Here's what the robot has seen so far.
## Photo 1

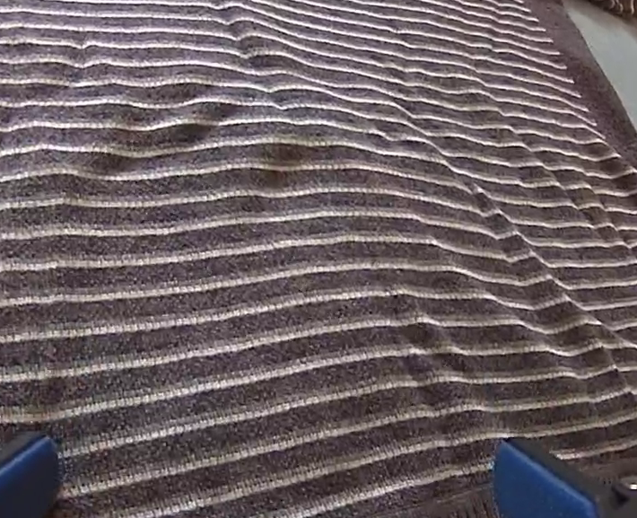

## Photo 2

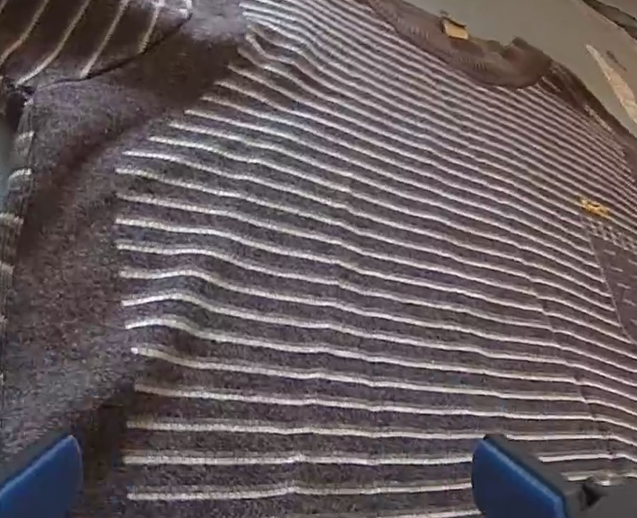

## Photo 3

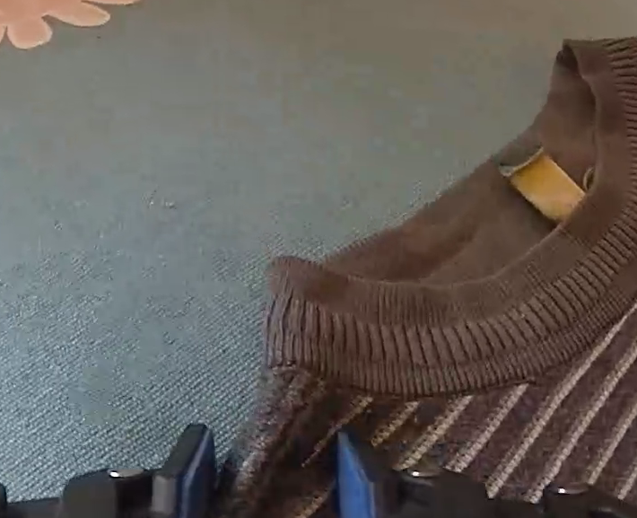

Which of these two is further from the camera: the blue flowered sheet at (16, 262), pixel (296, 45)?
pixel (296, 45)
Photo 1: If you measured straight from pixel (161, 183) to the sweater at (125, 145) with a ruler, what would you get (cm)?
1.8
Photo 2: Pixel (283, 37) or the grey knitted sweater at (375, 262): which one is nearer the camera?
grey knitted sweater at (375, 262)
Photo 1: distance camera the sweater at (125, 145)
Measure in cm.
20.2
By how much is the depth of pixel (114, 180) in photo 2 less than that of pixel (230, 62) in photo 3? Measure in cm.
4.8
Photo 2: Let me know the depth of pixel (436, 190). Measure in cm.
33.5
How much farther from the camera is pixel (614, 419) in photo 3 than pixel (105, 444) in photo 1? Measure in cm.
2.4
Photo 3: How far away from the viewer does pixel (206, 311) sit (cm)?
18.6
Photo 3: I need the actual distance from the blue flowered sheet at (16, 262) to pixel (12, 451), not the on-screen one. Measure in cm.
6.3
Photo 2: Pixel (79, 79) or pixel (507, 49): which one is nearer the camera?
pixel (79, 79)
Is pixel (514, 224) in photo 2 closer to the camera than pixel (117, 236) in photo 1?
No
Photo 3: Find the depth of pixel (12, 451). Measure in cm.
15.4
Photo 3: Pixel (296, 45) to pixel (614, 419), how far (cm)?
18.9
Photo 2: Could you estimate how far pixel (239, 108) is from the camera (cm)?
27.5
